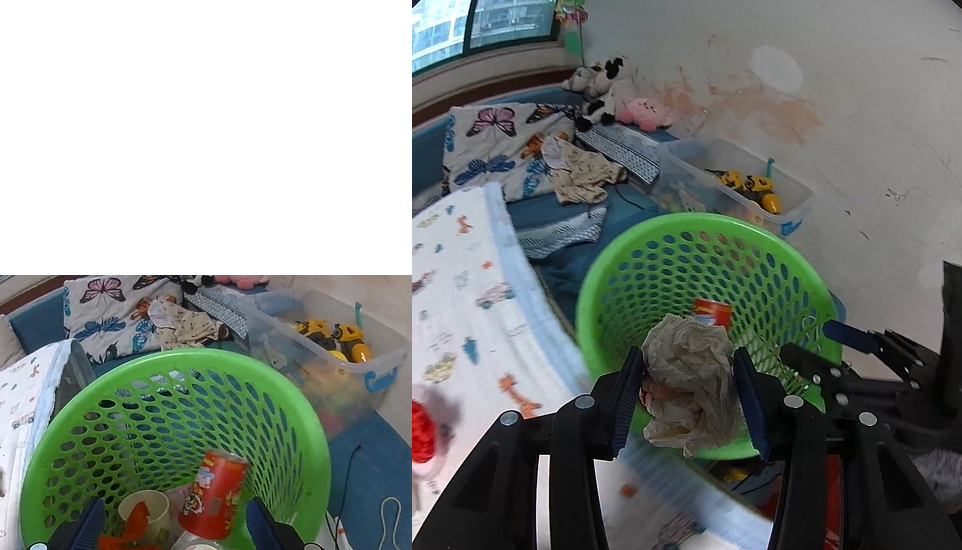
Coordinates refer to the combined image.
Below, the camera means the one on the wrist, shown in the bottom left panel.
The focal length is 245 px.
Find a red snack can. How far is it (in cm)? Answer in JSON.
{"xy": [212, 494], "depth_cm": 28.5}
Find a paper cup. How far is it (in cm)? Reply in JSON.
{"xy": [158, 524], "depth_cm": 29.4}
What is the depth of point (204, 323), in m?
0.913
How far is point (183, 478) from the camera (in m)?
0.412
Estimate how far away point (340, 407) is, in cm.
45.8
